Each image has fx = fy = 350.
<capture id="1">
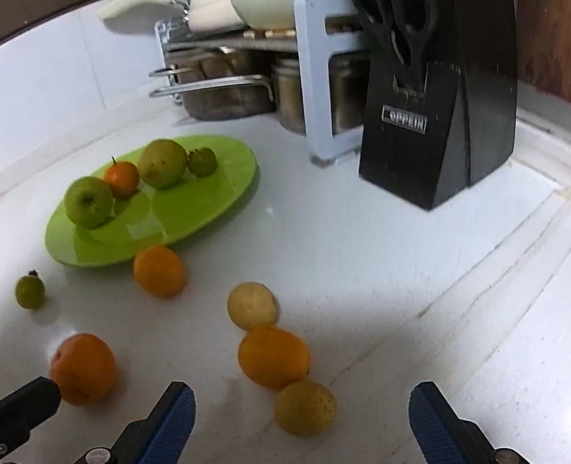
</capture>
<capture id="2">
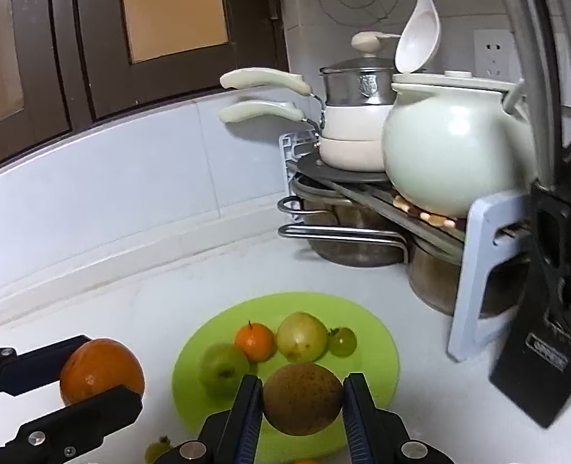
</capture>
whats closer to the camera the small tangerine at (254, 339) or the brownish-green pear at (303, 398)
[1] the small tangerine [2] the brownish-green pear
2
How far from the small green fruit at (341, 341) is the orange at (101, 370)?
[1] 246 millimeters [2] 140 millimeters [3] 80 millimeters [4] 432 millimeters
1
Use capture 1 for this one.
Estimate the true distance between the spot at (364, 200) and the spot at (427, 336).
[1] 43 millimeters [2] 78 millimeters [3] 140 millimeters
3
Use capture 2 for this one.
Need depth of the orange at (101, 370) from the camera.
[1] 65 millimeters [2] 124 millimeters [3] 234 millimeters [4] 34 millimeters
2
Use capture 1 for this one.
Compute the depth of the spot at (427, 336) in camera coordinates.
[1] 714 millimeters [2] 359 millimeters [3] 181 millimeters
3
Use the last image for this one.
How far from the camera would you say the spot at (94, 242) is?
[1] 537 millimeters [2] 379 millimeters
1
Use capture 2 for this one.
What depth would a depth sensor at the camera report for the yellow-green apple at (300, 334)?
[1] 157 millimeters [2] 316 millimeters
2
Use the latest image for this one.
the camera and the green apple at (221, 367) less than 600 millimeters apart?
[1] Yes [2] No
1
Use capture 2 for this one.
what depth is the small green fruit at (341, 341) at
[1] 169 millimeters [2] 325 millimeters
2
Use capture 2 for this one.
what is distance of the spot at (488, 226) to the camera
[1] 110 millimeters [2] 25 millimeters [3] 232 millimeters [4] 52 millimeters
3
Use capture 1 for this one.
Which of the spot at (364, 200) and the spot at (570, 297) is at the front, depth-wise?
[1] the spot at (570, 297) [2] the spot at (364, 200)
1
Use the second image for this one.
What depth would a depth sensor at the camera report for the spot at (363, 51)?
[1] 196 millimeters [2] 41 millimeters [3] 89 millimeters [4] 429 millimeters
4
